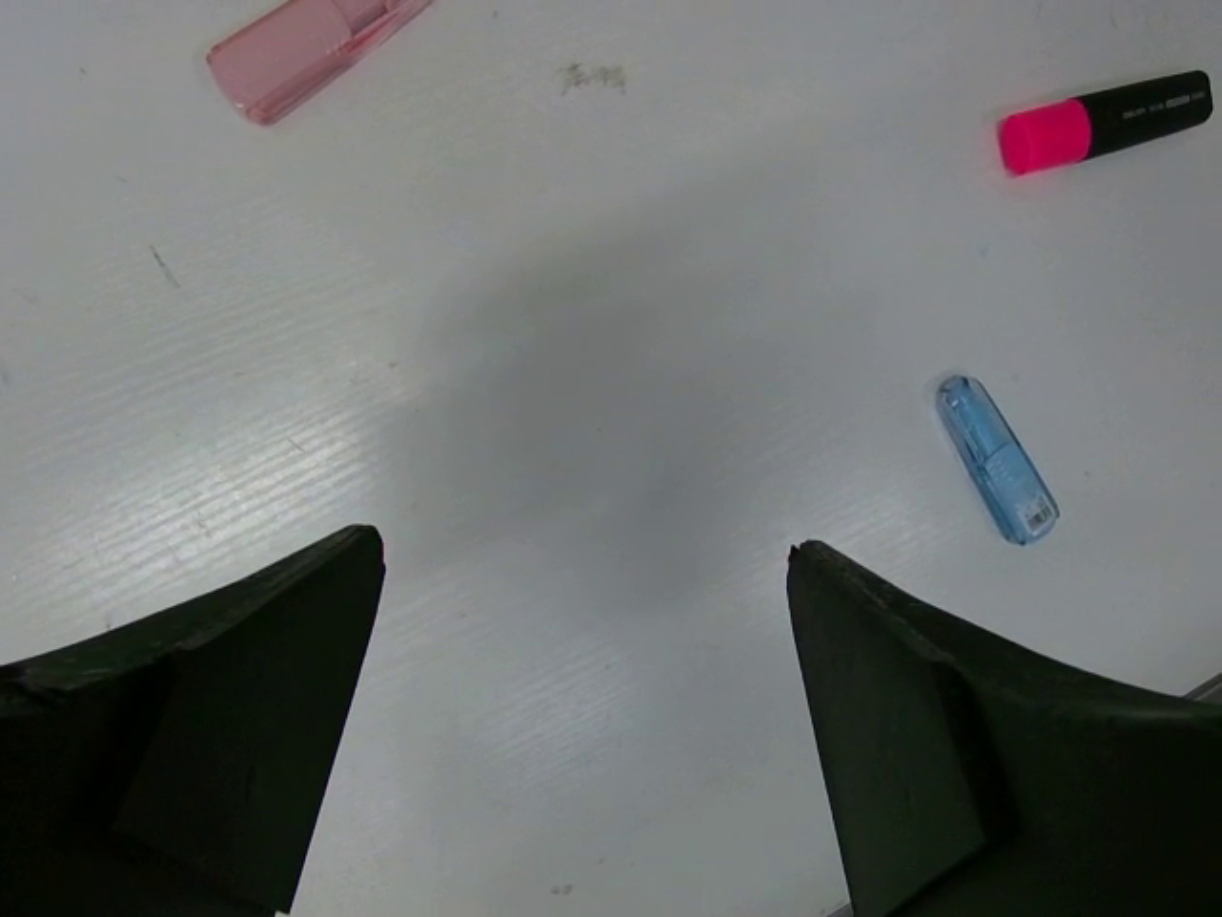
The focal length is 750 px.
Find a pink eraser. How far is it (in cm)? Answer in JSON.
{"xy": [1045, 138], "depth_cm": 31.9}
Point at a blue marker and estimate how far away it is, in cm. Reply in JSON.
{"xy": [1024, 511], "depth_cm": 33.8}
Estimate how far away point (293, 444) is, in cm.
28.2
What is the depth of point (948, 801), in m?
0.078
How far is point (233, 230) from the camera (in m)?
0.270
